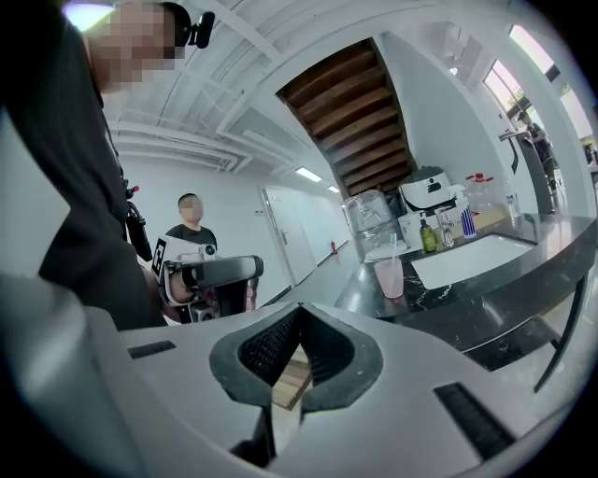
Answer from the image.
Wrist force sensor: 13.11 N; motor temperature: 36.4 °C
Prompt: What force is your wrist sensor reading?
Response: My wrist force sensor reads 13.11 N.

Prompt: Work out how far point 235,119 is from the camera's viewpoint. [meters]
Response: 1.29

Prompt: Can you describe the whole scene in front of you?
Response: I'm in a bright indoor space with white walls, and the underside of a wooden staircase rises overhead. To the right is a dark stone counter with a sink, bottles and a pink cup, and to the left are two people in dark clothes, one close by and one farther back. My gripper's dark jaws are at the bottom of the view.

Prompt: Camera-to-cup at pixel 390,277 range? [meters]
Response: 0.34

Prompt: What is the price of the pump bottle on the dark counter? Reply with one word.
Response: Unknown

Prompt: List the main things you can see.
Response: I can see people in dark clothes, a wooden staircase, a white door, a dark counter with a sink, several bottles, a pink cup and my gripper.

